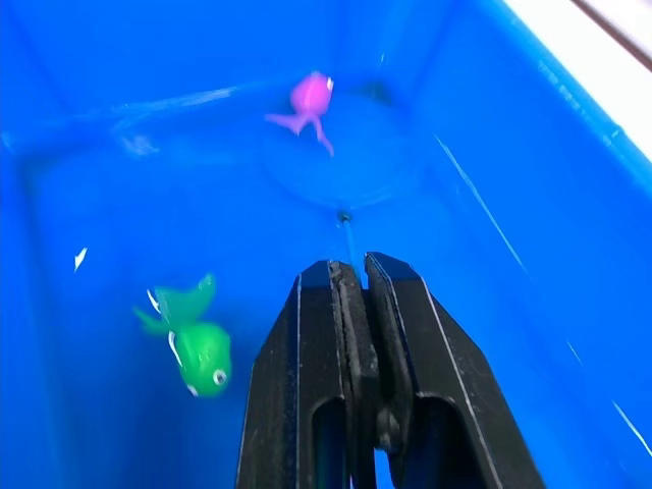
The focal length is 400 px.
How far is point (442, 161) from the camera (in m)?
0.186
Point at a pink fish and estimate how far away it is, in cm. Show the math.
Position in the image: (309, 101)
Edge pixels: (303, 129), (330, 79)
Size in the image = sqrt((330 - 303)^2 + (129 - 79)^2) = 57 px
Actual size: about 2.5 cm
Distance = focal length * actual size / size in the image = 400 * 2.5 / 57 = 17.5 cm
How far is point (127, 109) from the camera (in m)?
0.164
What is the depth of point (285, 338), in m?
0.066
